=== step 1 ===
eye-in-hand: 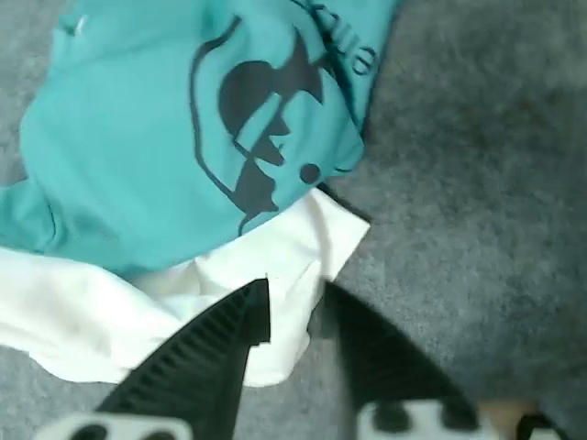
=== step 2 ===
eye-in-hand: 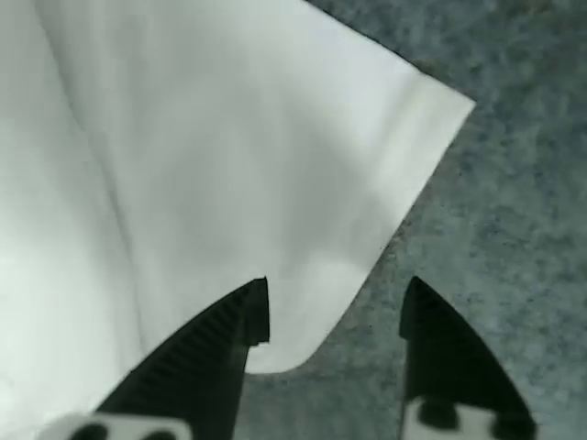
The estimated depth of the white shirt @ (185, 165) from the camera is 12.7 centimeters.
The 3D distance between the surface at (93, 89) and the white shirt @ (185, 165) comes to 3.2 centimeters.
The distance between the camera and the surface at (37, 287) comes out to 14.4 centimeters.
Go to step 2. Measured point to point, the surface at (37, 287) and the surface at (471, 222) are 14.8 centimeters apart.
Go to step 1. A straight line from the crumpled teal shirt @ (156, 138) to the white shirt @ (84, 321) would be 9.2 centimeters long.
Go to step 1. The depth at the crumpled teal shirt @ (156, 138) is 20.0 centimeters.
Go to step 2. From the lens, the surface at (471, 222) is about 13.1 centimeters away.
